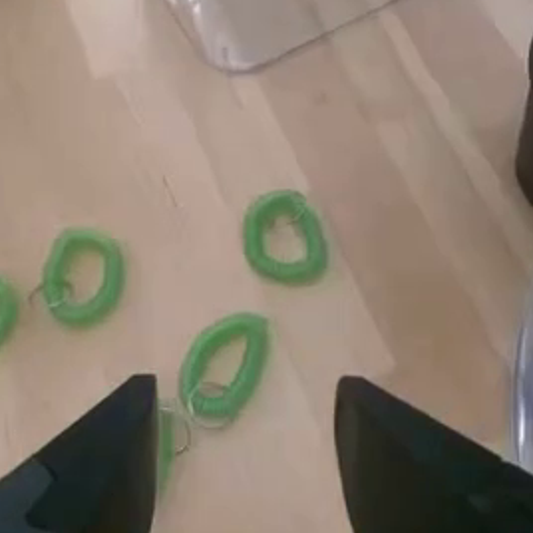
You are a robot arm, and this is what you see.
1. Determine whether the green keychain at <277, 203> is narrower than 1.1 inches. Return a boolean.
false
